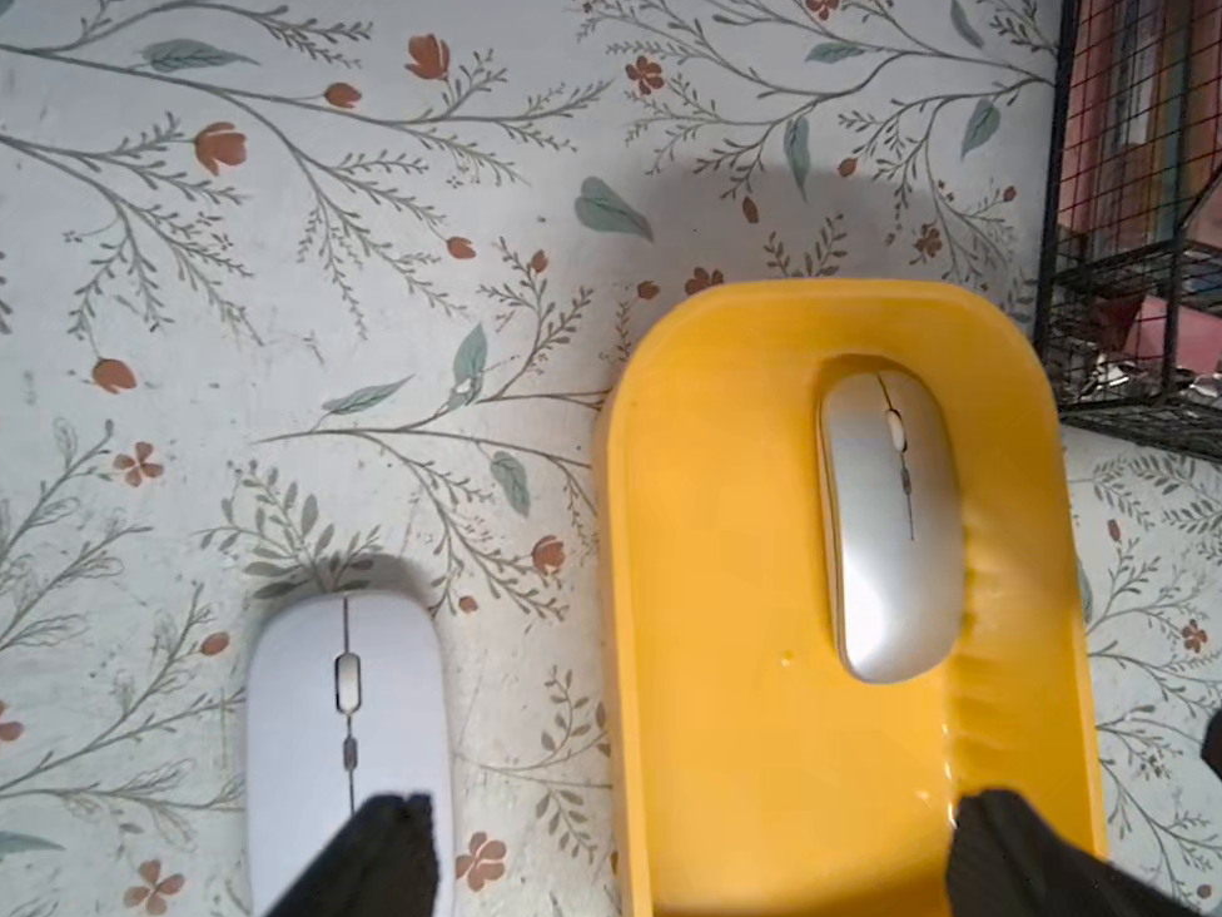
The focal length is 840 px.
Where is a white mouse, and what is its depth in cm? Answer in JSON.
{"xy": [343, 668], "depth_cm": 24.6}
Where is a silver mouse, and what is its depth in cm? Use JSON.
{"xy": [894, 528], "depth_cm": 29.7}
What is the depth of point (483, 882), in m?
0.275
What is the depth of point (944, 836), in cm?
31.9
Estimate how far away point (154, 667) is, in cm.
25.1
